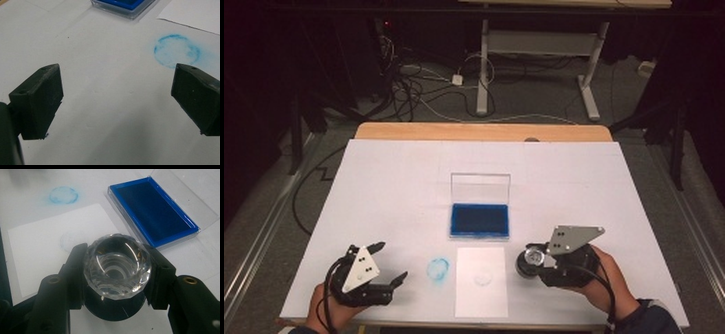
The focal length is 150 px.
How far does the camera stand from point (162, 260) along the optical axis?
86 mm

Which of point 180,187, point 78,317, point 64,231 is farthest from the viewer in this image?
point 180,187

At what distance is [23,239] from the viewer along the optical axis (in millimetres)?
200

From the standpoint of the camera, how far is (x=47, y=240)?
0.670ft

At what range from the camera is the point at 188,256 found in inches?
8.58

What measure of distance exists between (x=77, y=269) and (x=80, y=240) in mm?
139

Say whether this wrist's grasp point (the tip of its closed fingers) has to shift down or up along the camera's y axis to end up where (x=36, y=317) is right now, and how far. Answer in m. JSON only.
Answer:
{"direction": "down", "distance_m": 0.016}

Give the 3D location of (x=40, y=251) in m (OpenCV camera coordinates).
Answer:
(-0.094, 0.000, 0.194)

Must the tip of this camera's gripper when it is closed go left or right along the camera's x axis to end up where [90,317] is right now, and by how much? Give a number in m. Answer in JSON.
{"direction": "left", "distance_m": 0.023}

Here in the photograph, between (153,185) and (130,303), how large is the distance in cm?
24.1

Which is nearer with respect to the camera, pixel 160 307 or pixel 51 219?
pixel 160 307

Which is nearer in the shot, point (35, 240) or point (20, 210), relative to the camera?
point (35, 240)

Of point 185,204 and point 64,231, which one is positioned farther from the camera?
point 185,204

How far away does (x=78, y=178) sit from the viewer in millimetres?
280

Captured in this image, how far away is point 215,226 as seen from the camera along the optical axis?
0.256m

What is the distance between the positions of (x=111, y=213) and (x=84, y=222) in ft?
0.155

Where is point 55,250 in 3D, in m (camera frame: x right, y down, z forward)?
(-0.074, -0.001, 0.198)

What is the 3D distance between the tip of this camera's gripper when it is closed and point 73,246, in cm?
10.6

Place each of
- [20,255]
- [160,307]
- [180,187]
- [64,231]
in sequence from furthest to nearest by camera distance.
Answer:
[180,187]
[64,231]
[20,255]
[160,307]

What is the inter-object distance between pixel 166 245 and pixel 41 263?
0.172 metres

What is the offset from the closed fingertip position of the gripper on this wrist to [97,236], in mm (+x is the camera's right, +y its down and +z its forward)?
(-20, -28, 104)

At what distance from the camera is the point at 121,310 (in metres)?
0.089

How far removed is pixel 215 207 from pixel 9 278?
34.8 cm

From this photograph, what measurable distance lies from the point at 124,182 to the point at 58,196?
5.03 inches

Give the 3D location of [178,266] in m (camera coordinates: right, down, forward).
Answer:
(0.092, 0.020, 0.208)

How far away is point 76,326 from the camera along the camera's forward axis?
0.156 meters

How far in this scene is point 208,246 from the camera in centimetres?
23.2
